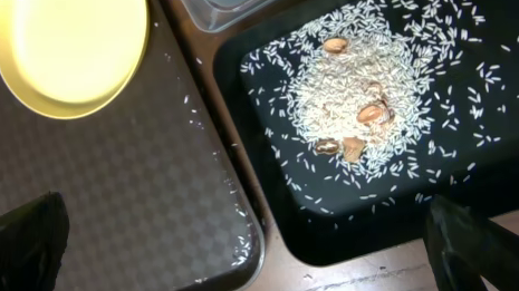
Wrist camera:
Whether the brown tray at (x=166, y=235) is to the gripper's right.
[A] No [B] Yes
[A] No
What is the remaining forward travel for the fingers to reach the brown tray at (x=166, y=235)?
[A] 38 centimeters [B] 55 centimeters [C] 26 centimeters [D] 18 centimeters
[D] 18 centimeters
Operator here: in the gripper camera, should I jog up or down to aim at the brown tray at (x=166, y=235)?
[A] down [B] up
[A] down
